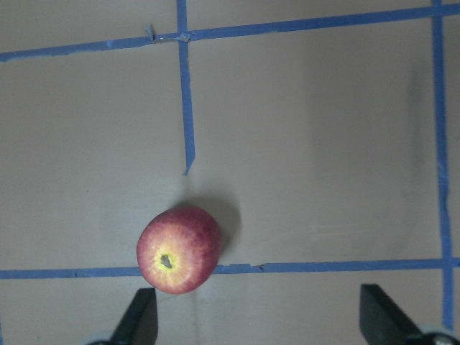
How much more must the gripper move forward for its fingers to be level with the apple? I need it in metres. 0.128
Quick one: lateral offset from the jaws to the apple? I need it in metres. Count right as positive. -0.059
